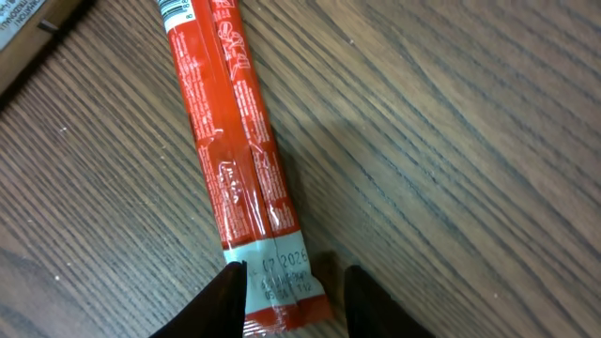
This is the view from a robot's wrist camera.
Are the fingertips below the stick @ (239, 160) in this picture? Yes.
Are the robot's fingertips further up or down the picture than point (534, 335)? Up.
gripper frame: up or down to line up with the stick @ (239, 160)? Up.
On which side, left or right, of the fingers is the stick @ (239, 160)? Left.
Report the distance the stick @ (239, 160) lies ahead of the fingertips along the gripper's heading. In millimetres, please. 29 mm.
